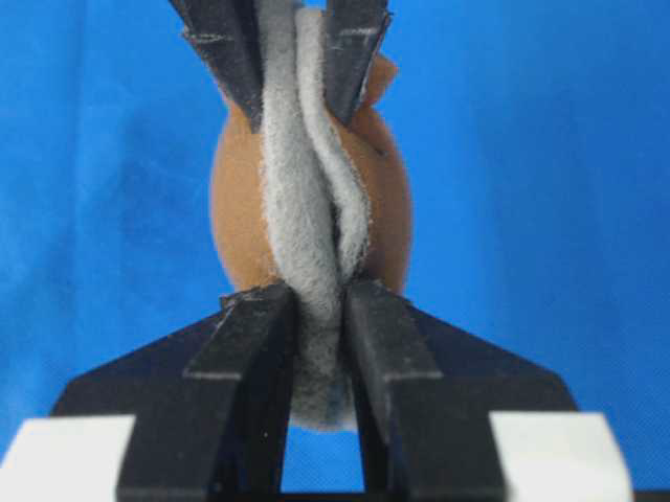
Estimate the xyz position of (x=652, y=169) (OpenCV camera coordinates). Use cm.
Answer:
(14.3, -4.0, 30.2)

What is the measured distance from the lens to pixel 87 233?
29.2cm

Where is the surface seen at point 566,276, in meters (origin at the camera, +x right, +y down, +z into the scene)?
(0.100, 0.007, 0.288)

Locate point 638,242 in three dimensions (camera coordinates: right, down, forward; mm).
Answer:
(132, -8, 292)

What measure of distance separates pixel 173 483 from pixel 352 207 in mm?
94

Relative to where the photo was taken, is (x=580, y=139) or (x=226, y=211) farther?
(x=580, y=139)

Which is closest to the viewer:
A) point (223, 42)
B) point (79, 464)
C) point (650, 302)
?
point (79, 464)

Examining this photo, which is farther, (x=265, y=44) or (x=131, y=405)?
(x=265, y=44)

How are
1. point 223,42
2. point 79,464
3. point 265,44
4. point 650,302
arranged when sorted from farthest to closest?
point 650,302
point 265,44
point 223,42
point 79,464

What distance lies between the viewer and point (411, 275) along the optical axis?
0.29m

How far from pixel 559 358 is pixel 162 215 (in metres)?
0.18

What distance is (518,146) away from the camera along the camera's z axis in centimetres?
30.5

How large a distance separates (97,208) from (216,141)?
0.06 m

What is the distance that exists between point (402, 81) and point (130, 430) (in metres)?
0.27

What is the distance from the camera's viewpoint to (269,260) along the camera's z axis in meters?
0.15

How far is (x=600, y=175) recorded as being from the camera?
11.85 inches

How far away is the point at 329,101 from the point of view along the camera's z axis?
151mm

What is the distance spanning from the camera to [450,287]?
0.940ft

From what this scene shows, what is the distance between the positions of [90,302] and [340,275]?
0.17 meters

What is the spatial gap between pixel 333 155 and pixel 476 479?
9.5 cm

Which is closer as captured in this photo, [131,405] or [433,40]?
[131,405]

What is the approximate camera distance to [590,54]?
31.7 cm

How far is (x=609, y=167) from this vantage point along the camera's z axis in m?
0.30
